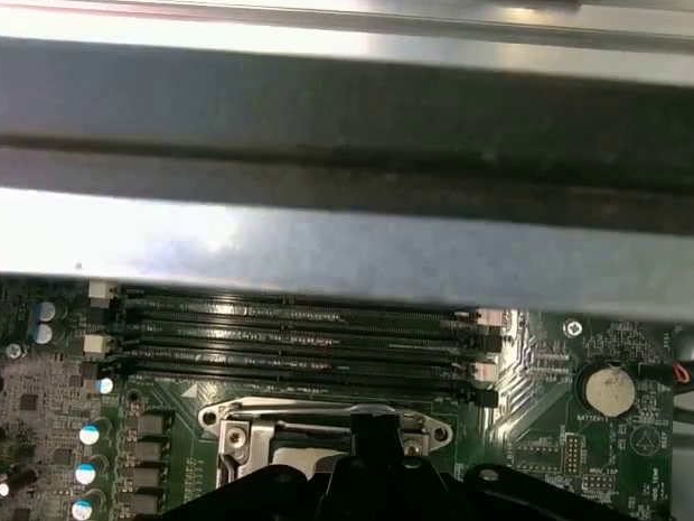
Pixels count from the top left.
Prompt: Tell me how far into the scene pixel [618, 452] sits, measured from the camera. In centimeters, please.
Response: 17.9 centimeters

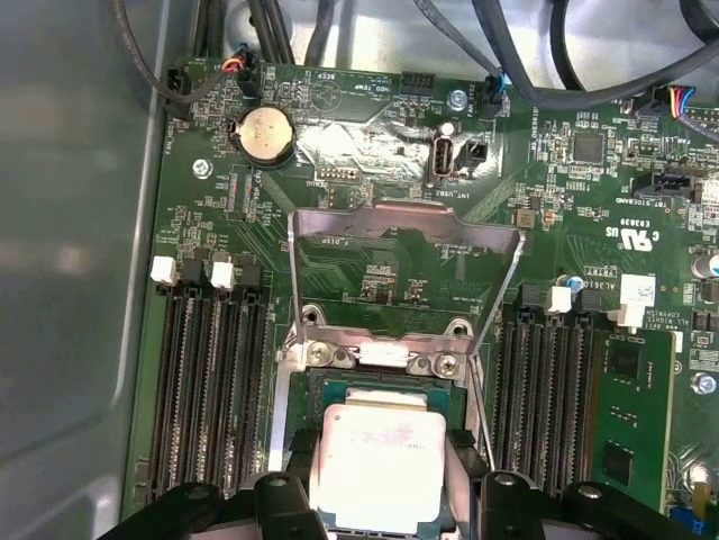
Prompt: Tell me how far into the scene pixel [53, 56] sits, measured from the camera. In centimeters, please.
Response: 11.2 centimeters

